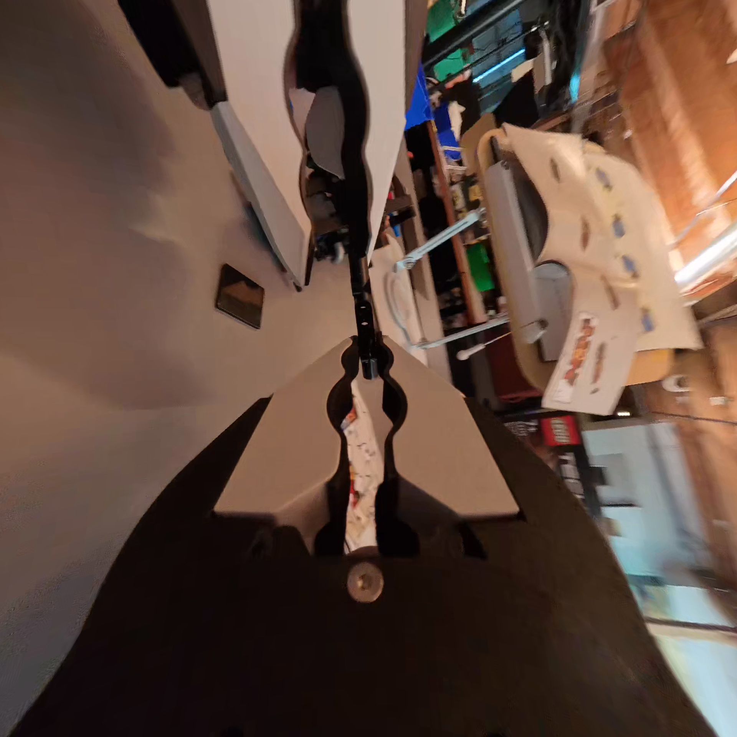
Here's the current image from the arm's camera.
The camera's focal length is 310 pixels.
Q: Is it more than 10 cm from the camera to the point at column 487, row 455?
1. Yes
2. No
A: 2
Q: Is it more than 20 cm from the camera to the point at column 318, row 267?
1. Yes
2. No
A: 1
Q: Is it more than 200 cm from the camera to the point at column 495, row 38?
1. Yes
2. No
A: 1
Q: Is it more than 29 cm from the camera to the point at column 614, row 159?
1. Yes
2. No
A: 1
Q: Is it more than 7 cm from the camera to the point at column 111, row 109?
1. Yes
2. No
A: 1
